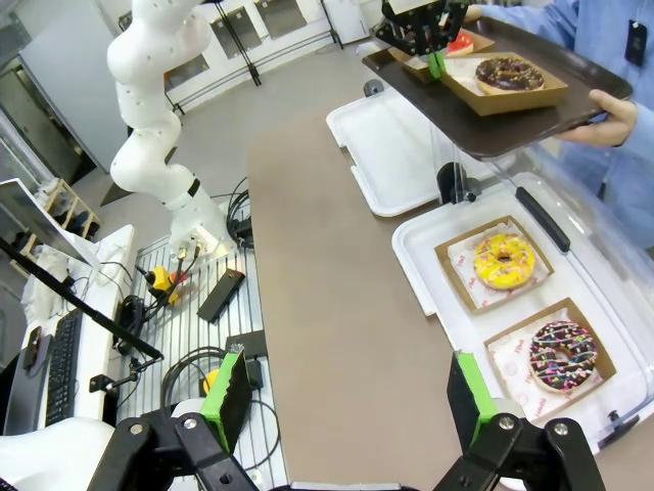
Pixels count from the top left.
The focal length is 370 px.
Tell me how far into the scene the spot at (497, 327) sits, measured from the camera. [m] 0.465
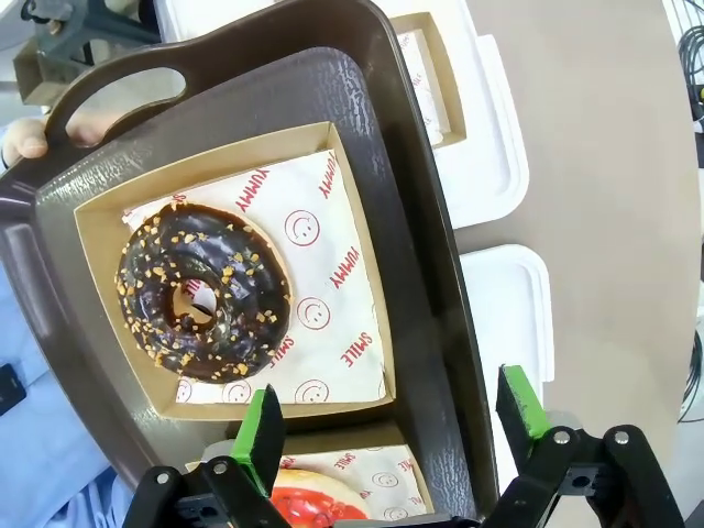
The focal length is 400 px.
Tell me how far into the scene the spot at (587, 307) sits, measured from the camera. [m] 0.419
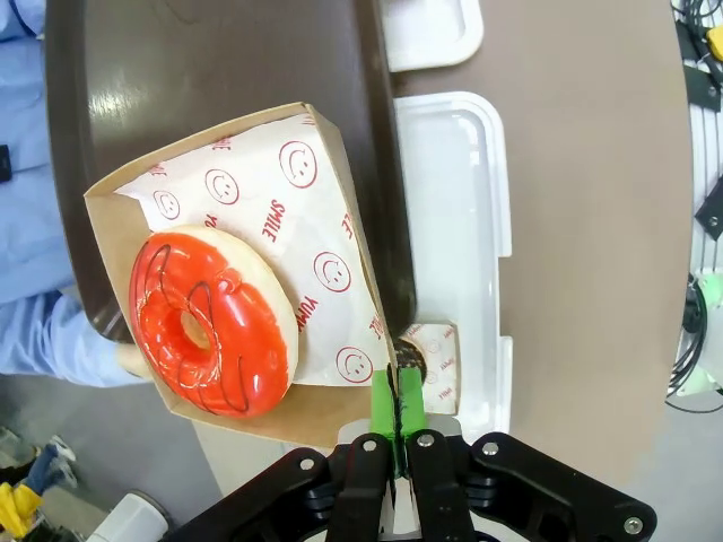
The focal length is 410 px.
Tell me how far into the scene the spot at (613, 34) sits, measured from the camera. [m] 0.345
